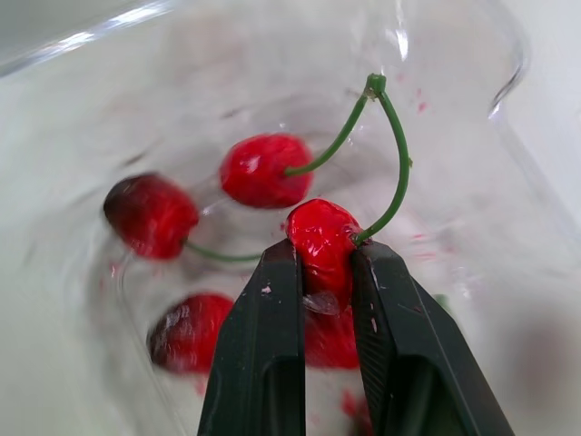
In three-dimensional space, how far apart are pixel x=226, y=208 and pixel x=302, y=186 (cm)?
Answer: 3 centimetres
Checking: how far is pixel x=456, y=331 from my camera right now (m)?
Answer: 0.06 metres
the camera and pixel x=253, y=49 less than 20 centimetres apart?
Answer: yep
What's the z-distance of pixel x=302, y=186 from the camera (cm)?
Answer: 12 centimetres
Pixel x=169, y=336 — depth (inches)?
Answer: 5 inches
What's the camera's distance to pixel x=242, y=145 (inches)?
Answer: 5 inches
